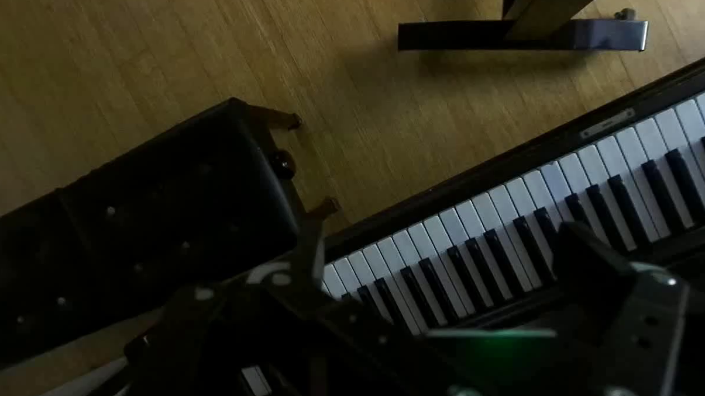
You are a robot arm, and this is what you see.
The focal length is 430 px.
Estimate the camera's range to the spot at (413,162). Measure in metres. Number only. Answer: 1.316
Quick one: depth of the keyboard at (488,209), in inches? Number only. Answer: 22.2
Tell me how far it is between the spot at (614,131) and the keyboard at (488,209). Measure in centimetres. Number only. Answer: 17.6
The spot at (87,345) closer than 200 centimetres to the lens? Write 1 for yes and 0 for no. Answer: 1
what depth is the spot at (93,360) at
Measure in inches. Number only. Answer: 61.4
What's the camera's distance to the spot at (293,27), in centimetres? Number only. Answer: 133.6
